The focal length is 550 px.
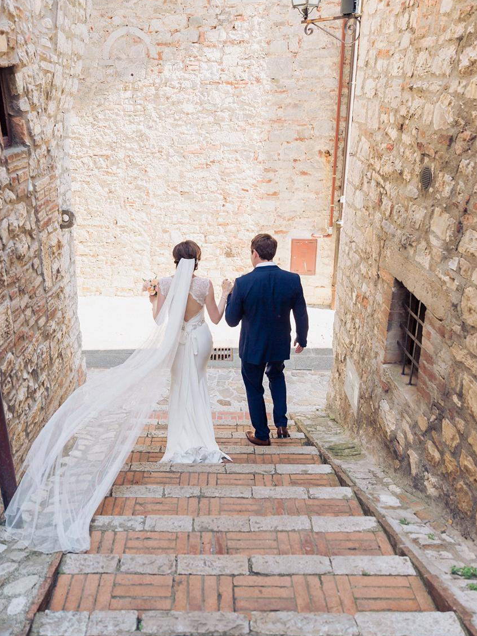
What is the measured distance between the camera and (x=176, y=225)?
1005cm

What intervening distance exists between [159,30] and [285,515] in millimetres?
8355

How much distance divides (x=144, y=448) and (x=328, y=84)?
705 centimetres

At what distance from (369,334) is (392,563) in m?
2.38

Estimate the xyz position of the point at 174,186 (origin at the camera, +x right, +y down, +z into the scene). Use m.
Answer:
(-1.15, -2.37, 9.79)

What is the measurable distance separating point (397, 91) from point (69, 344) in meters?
3.41

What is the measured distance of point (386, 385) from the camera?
4105mm

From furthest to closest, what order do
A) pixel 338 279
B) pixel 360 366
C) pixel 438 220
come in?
pixel 338 279, pixel 360 366, pixel 438 220

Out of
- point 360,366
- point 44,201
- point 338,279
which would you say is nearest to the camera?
point 44,201

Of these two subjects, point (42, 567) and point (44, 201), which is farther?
point (44, 201)

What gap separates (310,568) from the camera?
2449 millimetres

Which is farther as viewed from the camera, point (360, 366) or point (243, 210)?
point (243, 210)

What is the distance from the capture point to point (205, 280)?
4.43 m

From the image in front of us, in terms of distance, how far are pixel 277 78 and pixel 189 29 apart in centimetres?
164

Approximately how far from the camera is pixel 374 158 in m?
4.49

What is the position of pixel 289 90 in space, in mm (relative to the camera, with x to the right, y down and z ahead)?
(872, -3875, 9189)

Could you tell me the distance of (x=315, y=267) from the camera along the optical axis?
33.4ft

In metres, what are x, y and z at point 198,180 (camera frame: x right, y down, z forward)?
(-0.72, -2.46, 9.75)

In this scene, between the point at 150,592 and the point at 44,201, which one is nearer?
the point at 150,592

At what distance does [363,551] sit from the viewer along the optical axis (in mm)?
2666

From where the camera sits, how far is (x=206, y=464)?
13.6ft

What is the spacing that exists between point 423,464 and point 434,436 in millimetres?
268

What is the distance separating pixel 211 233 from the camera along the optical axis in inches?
397
